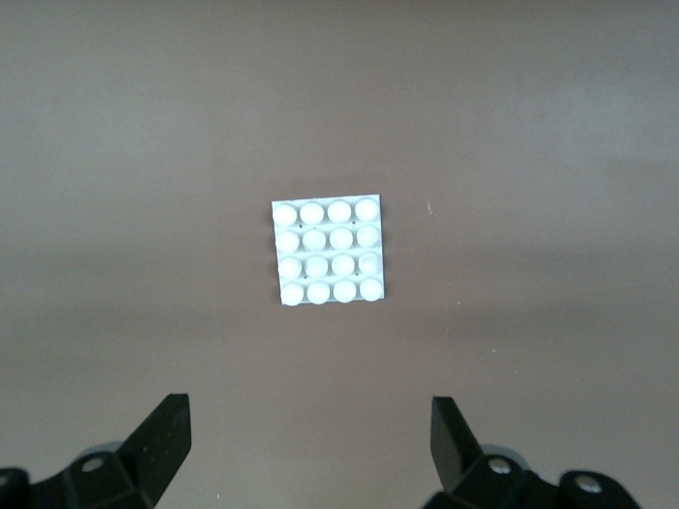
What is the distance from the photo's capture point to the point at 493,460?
4.06 inches

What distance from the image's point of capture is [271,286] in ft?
1.678

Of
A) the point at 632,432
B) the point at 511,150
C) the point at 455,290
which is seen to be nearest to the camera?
the point at 511,150

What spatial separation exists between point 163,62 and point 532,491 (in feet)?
1.704

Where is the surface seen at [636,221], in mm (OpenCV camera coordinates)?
(354, -42, 490)

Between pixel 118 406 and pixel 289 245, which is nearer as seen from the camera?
pixel 289 245

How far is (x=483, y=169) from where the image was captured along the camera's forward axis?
0.481 metres

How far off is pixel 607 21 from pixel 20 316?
0.784 m

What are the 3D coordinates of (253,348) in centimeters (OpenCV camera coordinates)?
(-11.5, 11.8, 52.7)

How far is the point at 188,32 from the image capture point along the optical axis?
17.92 inches

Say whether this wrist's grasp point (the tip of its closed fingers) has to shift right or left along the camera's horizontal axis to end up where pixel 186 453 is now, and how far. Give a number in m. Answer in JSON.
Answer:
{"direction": "left", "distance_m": 0.050}

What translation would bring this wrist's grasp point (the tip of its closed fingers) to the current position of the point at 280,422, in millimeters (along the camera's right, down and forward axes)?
(-71, 163, 383)

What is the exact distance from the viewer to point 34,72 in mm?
465

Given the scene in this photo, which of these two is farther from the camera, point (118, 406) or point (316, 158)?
point (118, 406)

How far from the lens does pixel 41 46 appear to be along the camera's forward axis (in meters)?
0.460

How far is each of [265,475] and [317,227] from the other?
35.2cm

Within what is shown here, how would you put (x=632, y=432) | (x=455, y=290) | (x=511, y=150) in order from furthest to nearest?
(x=632, y=432) → (x=455, y=290) → (x=511, y=150)

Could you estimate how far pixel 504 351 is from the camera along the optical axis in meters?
0.524

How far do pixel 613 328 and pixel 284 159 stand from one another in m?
0.461

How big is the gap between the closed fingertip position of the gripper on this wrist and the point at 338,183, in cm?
35.4

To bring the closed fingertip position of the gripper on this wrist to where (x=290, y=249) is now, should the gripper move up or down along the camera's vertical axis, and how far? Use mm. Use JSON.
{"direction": "up", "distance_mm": 67}

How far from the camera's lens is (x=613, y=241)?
49.5 cm

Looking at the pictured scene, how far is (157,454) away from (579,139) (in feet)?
1.706

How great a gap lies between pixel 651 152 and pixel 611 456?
40.0cm

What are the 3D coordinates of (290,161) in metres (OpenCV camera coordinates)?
(-0.061, -0.111, 0.482)

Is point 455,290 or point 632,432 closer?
point 455,290

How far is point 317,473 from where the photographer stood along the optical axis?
560mm
